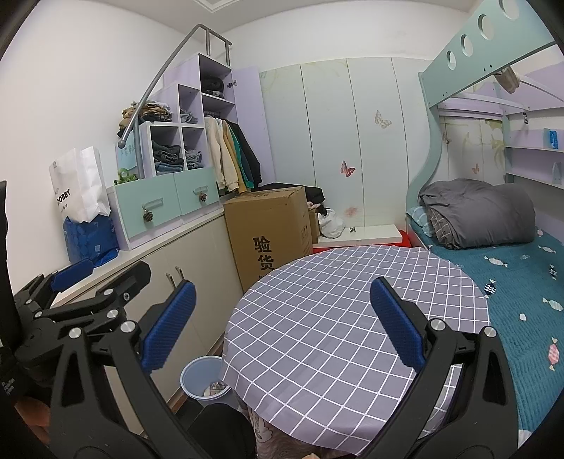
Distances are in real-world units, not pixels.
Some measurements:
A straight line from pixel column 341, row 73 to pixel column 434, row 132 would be 35.6 in long.
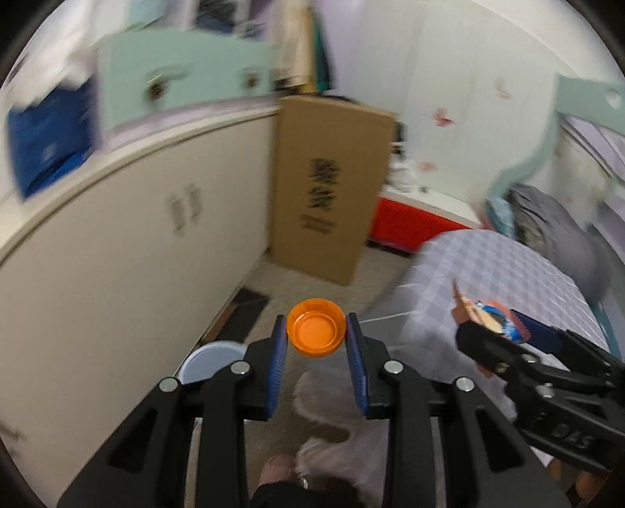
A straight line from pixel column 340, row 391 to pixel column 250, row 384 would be 13.5 in long.
